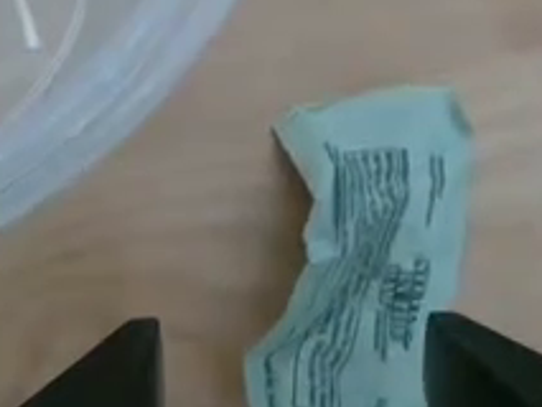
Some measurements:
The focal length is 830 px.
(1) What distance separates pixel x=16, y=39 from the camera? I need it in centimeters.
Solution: Looks like 11.8 centimeters.
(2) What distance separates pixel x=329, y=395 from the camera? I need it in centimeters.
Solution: Looks like 11.6 centimeters.
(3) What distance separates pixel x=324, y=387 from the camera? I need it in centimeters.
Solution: Looks like 11.6 centimeters.
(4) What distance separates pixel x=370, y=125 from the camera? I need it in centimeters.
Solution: Looks like 12.2 centimeters.
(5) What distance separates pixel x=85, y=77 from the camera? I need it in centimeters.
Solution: Looks like 11.9 centimeters.
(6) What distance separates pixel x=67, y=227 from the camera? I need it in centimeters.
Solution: Looks like 11.6 centimeters.
